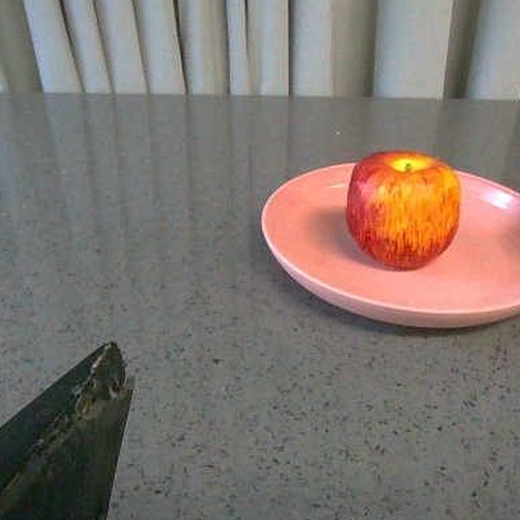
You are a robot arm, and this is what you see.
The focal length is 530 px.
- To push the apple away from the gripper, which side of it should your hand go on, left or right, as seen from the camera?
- left
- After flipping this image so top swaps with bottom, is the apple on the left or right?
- right
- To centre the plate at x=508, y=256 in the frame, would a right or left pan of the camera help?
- right
